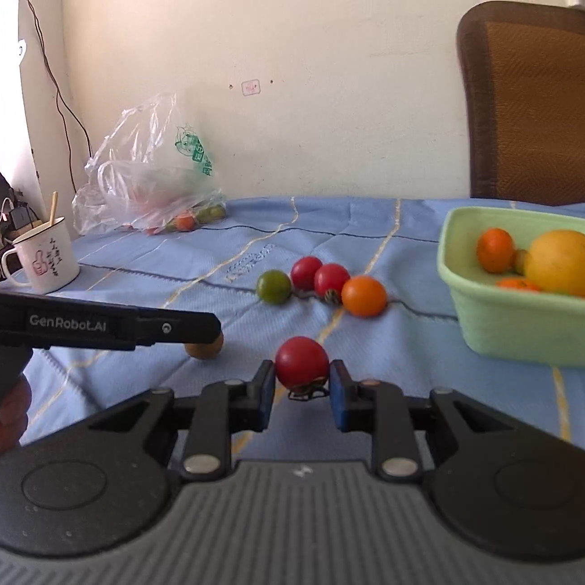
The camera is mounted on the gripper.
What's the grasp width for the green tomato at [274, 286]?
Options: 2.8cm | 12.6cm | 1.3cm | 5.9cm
2.8cm
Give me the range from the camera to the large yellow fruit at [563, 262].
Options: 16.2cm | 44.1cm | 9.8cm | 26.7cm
16.2cm
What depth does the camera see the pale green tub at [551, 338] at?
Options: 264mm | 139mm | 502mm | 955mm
139mm
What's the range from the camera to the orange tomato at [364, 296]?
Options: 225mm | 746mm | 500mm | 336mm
225mm
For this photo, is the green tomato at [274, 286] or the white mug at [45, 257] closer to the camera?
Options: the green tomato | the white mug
the green tomato
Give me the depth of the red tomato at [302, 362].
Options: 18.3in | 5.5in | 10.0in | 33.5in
5.5in
